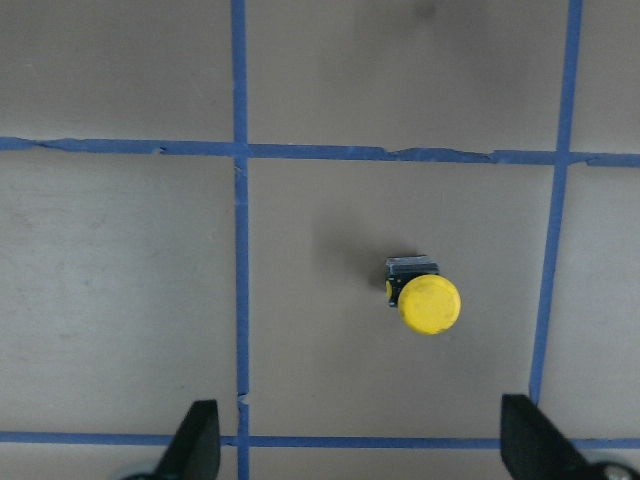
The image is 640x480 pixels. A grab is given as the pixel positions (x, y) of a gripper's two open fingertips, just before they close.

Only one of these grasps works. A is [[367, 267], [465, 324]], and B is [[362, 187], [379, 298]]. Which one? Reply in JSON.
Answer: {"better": "A", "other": "finger_hits_object"}

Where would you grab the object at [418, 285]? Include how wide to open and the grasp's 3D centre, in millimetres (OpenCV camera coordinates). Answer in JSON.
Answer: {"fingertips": [[384, 317], [457, 266]], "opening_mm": 60, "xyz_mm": [67, 36, 318]}

